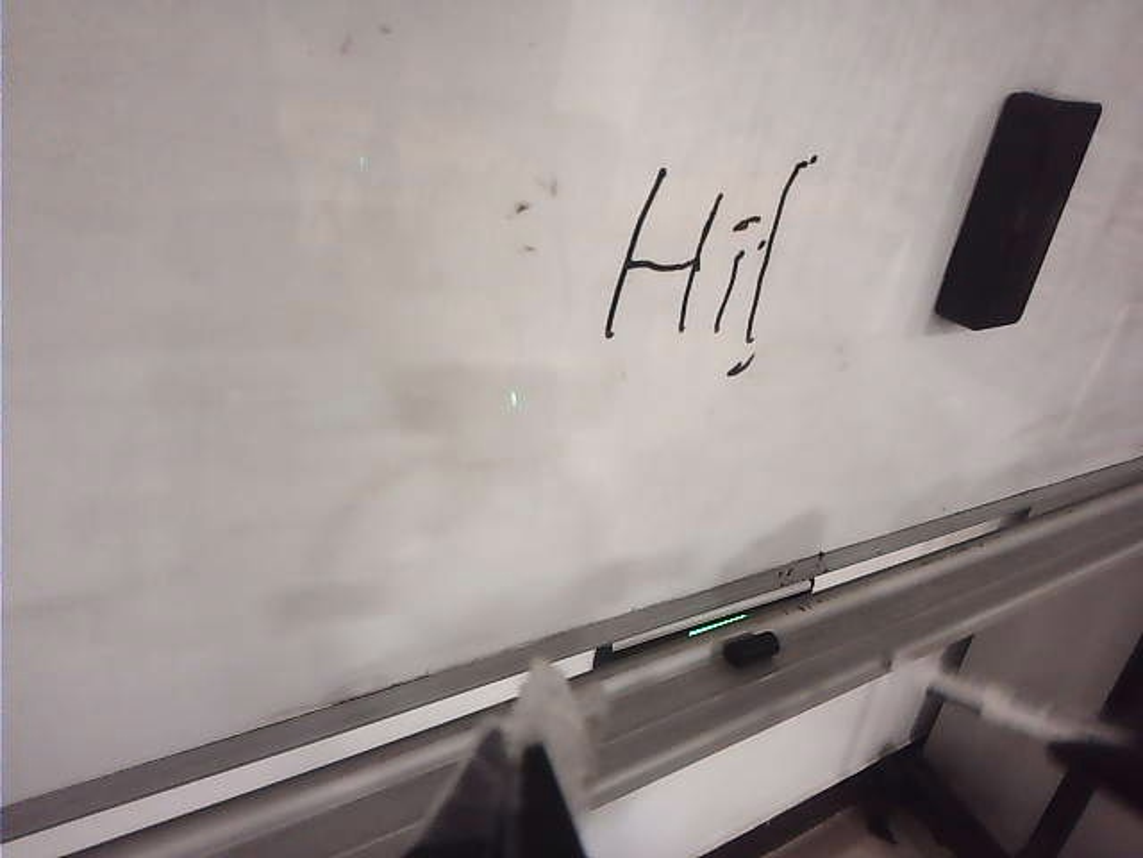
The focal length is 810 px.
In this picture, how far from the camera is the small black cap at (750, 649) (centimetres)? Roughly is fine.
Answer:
It's about 50 cm away.
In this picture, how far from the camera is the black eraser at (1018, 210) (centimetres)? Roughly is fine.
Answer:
It's about 44 cm away.
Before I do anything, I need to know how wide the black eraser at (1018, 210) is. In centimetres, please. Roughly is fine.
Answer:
Probably around 5 cm.
